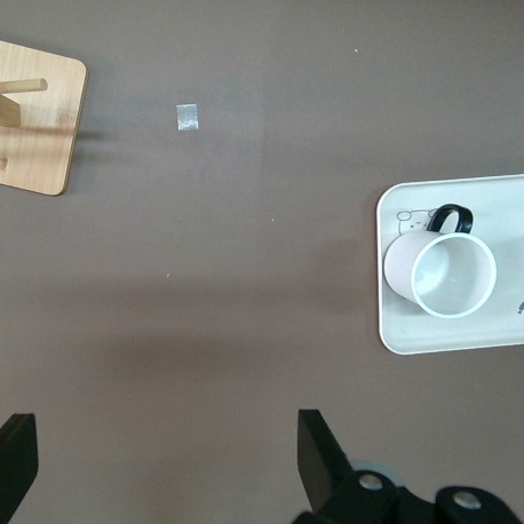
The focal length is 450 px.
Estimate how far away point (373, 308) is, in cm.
56.9
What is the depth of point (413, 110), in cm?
53.9
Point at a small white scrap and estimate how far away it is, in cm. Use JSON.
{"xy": [188, 122], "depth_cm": 53.2}
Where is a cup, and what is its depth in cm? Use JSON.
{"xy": [444, 272], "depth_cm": 56.6}
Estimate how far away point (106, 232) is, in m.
0.55
